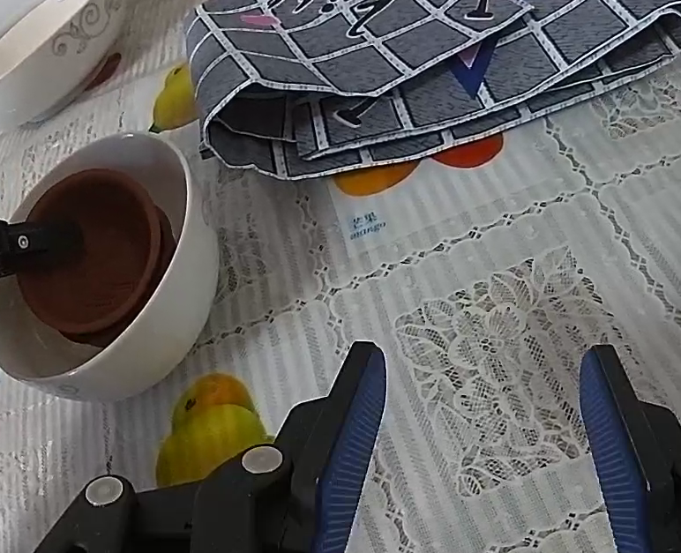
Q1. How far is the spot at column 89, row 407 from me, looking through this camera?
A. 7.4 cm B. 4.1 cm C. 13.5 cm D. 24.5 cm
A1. D. 24.5 cm

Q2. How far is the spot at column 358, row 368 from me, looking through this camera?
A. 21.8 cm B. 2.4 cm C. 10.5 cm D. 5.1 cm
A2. C. 10.5 cm

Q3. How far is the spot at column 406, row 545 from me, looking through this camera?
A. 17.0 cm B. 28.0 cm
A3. A. 17.0 cm

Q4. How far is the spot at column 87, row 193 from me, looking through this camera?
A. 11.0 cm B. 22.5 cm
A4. B. 22.5 cm

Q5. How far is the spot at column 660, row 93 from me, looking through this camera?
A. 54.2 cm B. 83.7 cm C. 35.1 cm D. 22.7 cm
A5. D. 22.7 cm

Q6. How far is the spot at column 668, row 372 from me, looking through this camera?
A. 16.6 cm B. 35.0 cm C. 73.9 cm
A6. A. 16.6 cm

